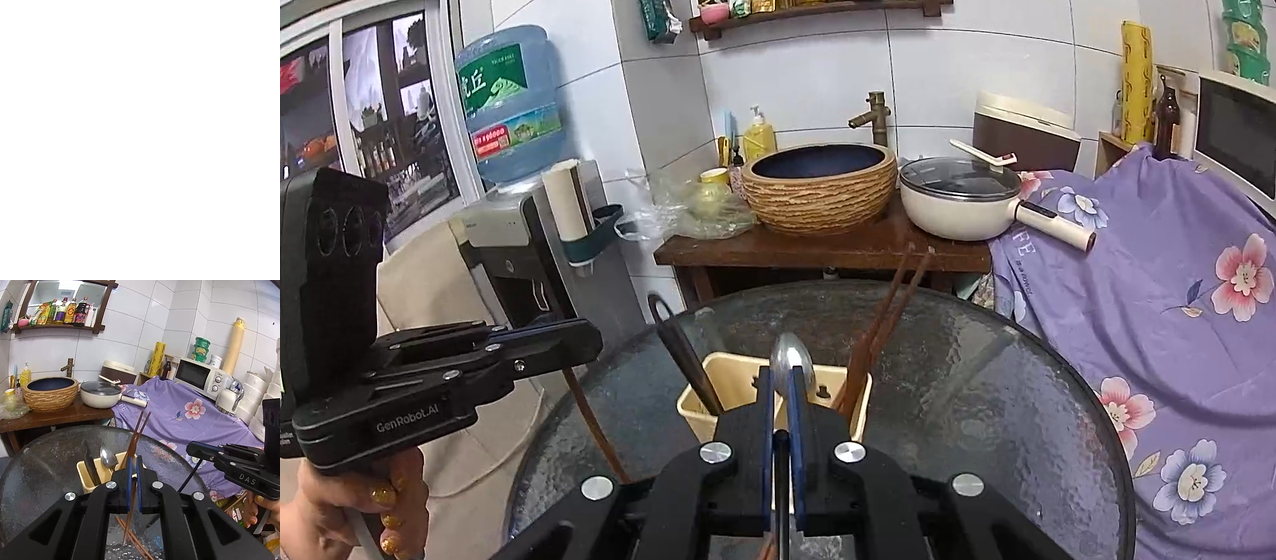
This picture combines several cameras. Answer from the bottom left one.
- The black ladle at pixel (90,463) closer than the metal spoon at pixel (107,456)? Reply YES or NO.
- YES.
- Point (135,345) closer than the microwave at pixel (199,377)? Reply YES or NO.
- NO.
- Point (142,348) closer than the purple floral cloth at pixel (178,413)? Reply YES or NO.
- NO.
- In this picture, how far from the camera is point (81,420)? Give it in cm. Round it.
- About 73 centimeters.
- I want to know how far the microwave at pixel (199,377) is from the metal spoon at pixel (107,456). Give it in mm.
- About 980 millimeters.
